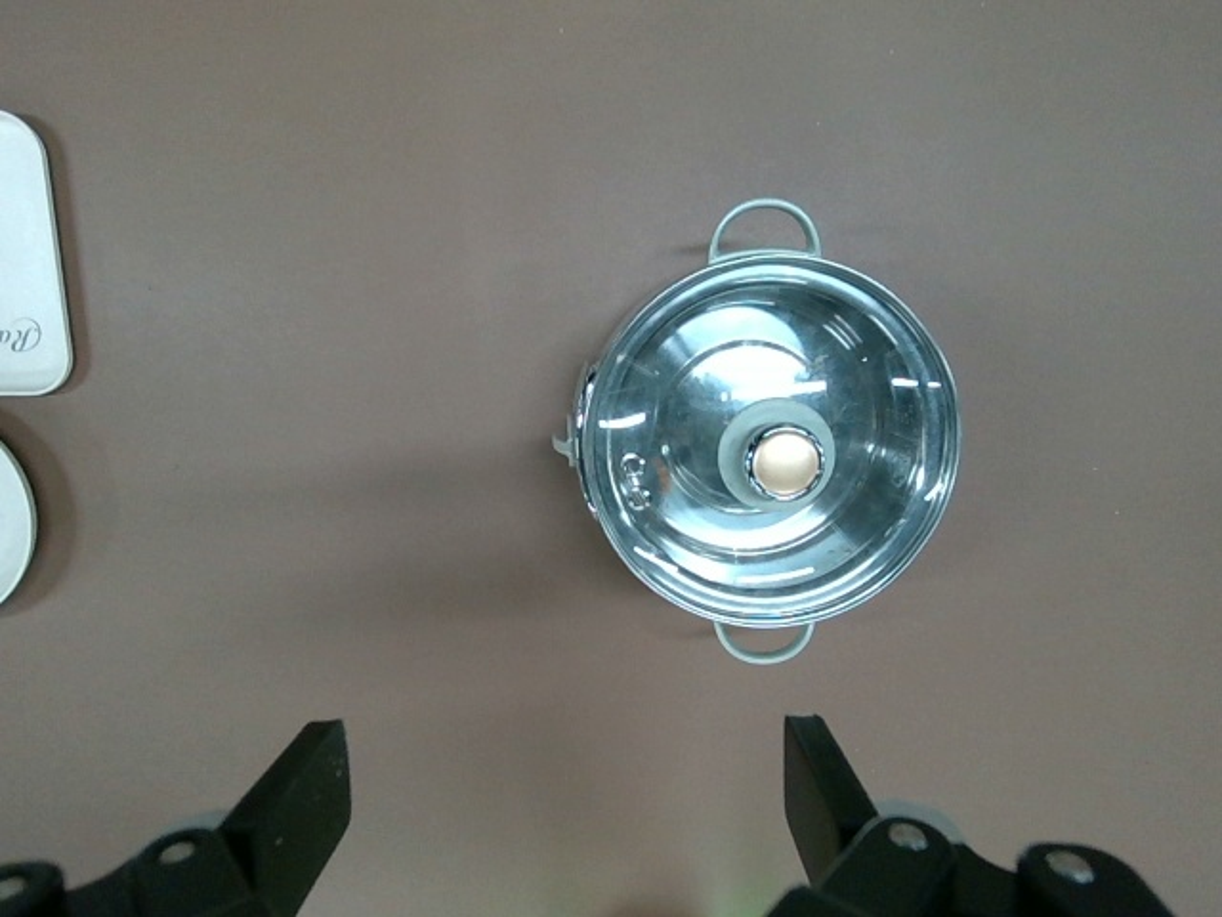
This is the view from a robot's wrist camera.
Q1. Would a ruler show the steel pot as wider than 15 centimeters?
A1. Yes

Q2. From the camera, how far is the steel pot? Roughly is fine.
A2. 43 centimeters

